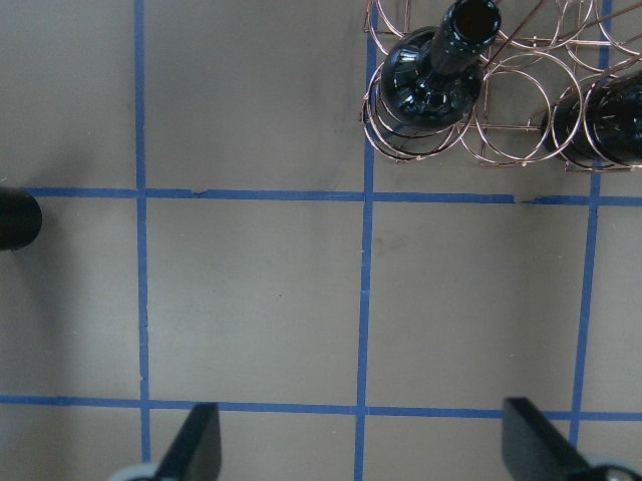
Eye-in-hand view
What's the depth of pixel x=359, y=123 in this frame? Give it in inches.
19.2in
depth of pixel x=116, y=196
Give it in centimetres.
50.4cm
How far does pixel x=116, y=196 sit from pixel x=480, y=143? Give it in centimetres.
39.4cm
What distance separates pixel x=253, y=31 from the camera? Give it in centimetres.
48.0cm
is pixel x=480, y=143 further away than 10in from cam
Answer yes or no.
yes
